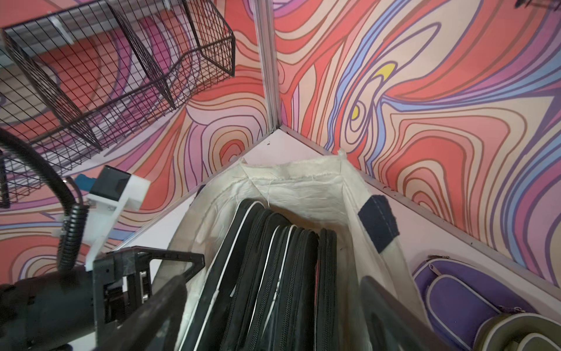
(1) left/right distance from the fingertips to the canvas bag near (316, 190)
A rough figure will do.
Solution: right: 60 mm
(2) left/right distance from the fingertips to the purple zip paddle case near (464, 296)
A rough figure will do.
Solution: right: 307 mm
(3) Looking down the gripper's axis, how far ahead of the tips is the canvas bag near (316, 190)? A rough figure will do.
Solution: about 168 mm
(4) How far to go forward till I'm level with the purple zip paddle case near (464, 296)? A rough figure will do.
Solution: about 139 mm
(5) For pointing straight at the purple zip paddle case near (464, 296), is the needed shift up or down in the camera frame?
Solution: down
